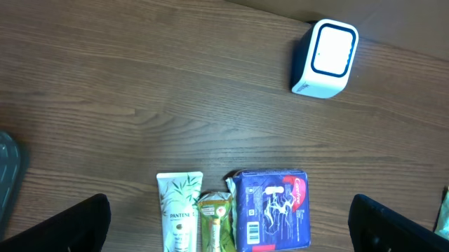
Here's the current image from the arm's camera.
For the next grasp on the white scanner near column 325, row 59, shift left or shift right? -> Right
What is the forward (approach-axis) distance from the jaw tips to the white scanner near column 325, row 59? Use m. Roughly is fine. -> Roughly 0.34 m
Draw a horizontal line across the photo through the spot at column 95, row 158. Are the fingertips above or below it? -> Below
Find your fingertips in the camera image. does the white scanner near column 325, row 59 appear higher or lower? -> Higher
